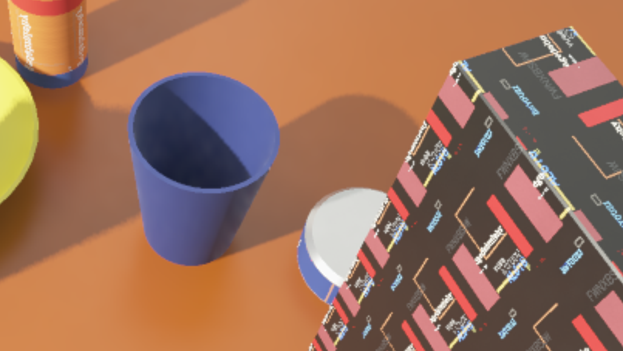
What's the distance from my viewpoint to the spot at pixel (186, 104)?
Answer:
533 millimetres
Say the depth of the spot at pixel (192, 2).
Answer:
705 millimetres
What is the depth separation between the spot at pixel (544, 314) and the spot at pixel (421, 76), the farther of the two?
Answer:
407 millimetres
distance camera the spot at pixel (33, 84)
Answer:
623 millimetres
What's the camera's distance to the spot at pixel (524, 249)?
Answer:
301 millimetres
